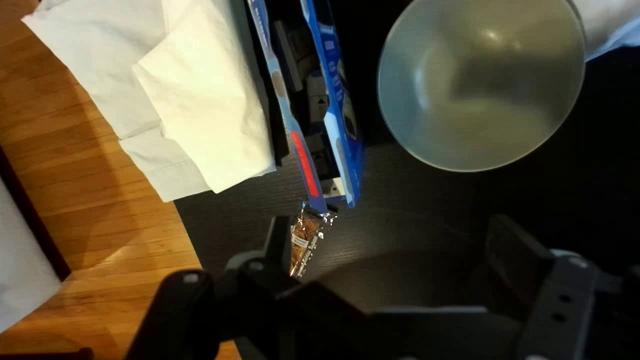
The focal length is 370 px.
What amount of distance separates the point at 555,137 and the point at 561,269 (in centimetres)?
31.7

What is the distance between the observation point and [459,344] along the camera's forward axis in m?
0.08

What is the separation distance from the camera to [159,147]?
41.8 centimetres

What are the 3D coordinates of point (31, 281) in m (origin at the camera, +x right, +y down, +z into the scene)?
(-1.107, 0.377, 1.396)

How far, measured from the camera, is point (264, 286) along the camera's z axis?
0.10m

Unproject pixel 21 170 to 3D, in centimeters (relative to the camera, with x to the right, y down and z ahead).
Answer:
(-112.6, -4.5, 137.4)

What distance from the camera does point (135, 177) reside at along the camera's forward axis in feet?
4.13

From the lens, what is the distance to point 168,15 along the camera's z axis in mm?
359

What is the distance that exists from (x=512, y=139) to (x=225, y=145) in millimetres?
284

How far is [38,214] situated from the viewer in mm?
1437

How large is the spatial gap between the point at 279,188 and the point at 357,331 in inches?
14.95

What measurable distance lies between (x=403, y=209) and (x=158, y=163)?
29.2cm

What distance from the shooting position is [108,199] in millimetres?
1329

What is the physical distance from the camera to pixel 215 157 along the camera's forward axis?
15.92 inches

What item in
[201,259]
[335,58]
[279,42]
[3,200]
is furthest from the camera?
[3,200]

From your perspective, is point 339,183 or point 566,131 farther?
point 566,131

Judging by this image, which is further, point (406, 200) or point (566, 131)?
point (406, 200)
